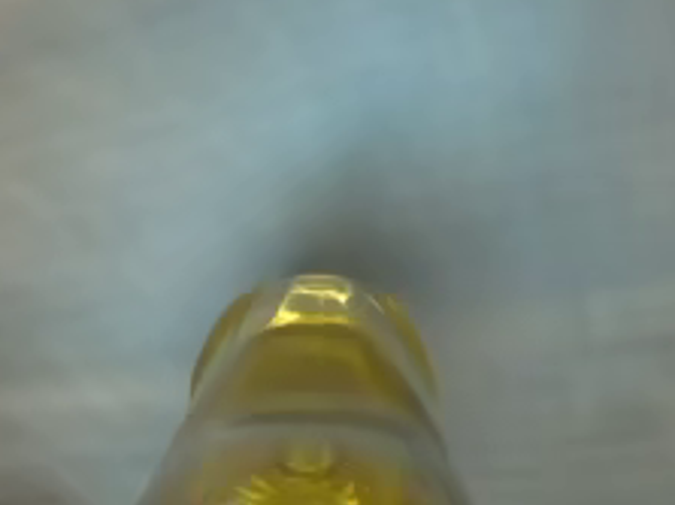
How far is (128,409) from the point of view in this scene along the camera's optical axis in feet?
0.849

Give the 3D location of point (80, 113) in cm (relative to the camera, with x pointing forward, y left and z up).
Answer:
(25.7, 6.8, 3.7)

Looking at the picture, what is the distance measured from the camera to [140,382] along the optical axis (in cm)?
25.9

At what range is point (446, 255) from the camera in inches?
10.05

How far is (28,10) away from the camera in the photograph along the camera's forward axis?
257mm

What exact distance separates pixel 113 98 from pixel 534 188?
112 mm

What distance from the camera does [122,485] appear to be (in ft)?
0.851

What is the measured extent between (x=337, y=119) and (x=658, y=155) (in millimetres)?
83

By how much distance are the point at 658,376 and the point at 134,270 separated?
0.455 ft

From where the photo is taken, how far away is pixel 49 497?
26.0 centimetres

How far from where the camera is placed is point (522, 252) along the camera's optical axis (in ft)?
0.835

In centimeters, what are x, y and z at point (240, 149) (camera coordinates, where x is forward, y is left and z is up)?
(25.6, 2.5, 2.7)

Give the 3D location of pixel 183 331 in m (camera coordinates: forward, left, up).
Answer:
(0.258, 0.040, -0.020)

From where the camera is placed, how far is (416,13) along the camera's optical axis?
0.833 ft

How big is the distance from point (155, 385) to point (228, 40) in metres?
0.092

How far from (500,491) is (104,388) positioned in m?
0.107

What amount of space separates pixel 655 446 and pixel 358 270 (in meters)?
0.089

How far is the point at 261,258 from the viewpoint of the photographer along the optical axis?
25.7 centimetres
